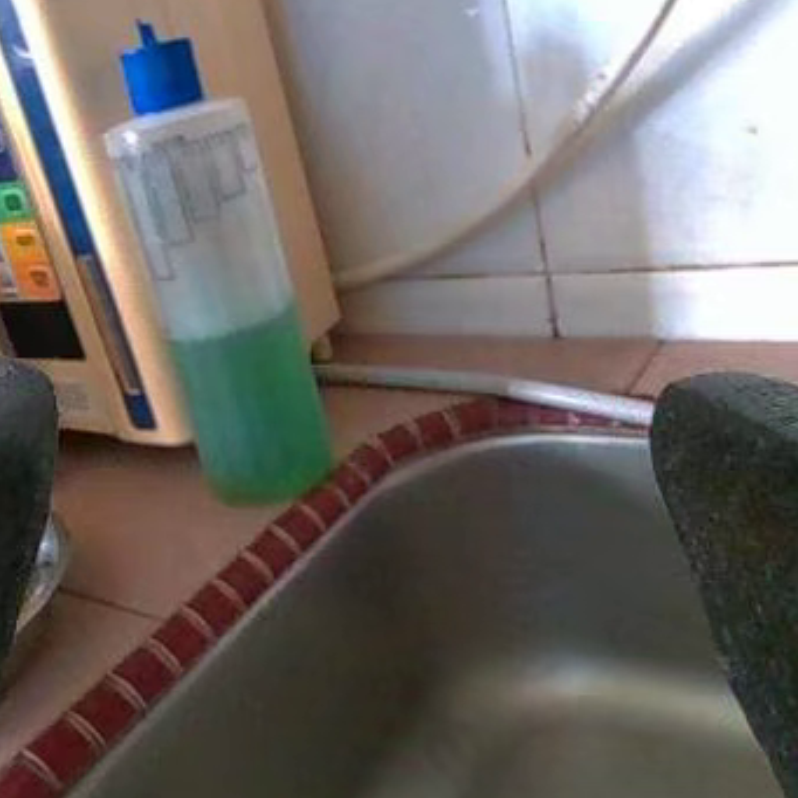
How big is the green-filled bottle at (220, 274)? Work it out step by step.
Actual size ≈ 20.2 cm
Opposite edges: (146, 24), (287, 498)
Apparent size = √((287 - 146)² + (498 - 24)²) = 495 px
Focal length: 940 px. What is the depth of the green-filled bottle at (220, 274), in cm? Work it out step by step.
Depth = focal length × actual size / apparent size = 940 × 20.2 / 495 = 38.4 cm
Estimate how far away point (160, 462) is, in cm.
46.7
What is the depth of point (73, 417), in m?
0.472
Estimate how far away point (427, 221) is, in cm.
50.9
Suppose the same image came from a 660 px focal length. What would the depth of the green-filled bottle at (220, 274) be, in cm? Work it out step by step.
Depth = focal length × actual size / apparent size = 660 × 20.2 / 495 = 26.9 cm
